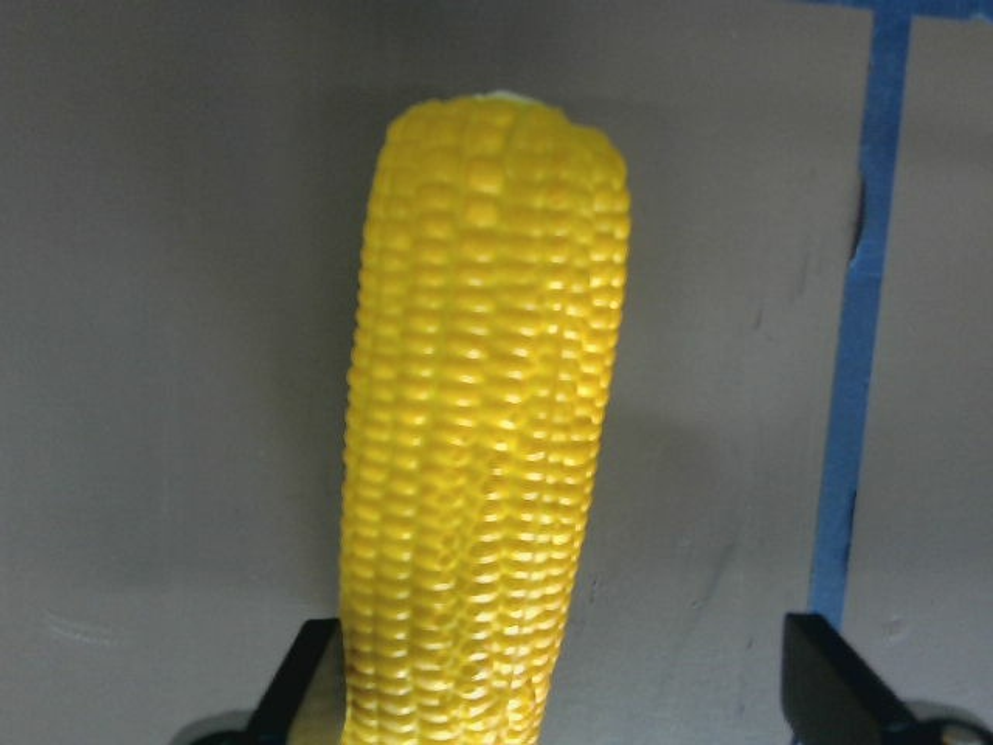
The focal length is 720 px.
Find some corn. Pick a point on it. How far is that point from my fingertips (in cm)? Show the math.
Where the fingertips would meet: at (556, 632), depth ≈ 16.0 cm
Corn: at (494, 252), depth ≈ 12.1 cm
Ahead = object depth − fingertip depth = 12.1 − 16.0 = -3.9 cm
Right of the fingertips ≈ -1.3 cm
Down from the fingertips ≈ -7.9 cm
Distance = √(ahead² + right² + down²) = √((-3.9)² + (-1.3)² + (-7.9)²) = 8.9 cm
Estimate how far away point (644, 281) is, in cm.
17.2
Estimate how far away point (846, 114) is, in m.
0.172
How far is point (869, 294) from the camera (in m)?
0.178
